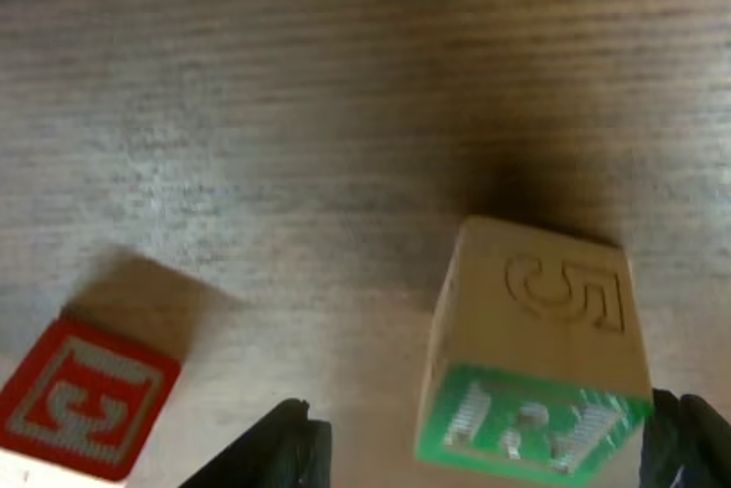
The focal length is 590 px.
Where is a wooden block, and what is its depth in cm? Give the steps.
Position in the image: (65, 425)
Endpoints: (1, 392), (135, 457)
Size in the image = √((135 − 1)² + (457 − 392)²) = 149 px
True size ≈ 2.9 cm
Depth = focal length × true size ÷ size in the image = 590 × 2.9 ÷ 149 = 11.5 cm
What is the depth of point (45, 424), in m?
0.117
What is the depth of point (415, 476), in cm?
16.9
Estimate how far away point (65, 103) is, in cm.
9.4
